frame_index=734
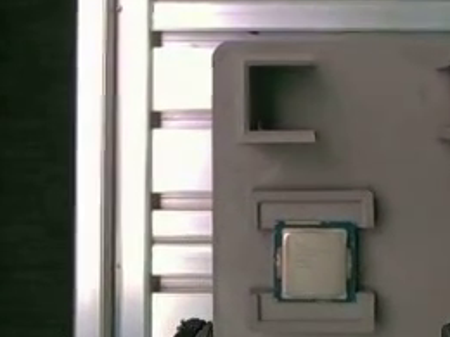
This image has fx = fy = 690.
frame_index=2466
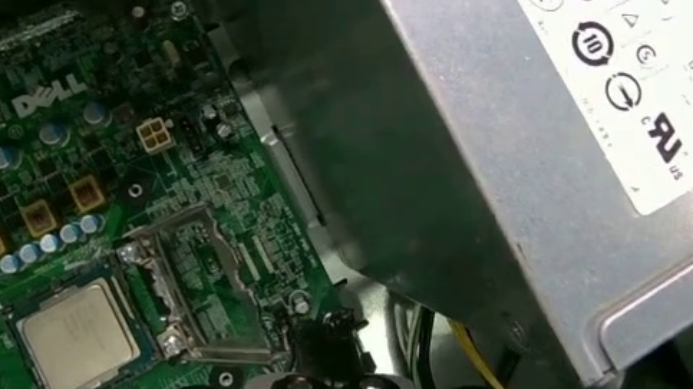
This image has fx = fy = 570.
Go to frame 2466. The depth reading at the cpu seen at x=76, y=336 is 19.4 cm.
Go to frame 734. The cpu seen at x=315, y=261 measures 3.8 cm across.
